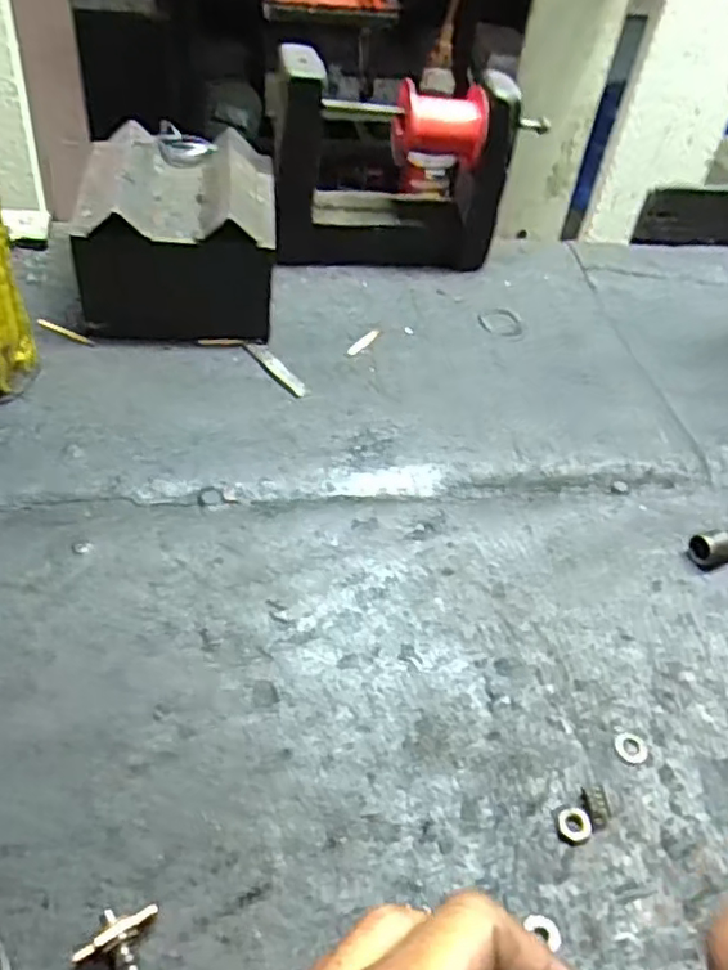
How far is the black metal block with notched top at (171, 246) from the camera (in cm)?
51.4
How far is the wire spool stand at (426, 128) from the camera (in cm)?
55.8
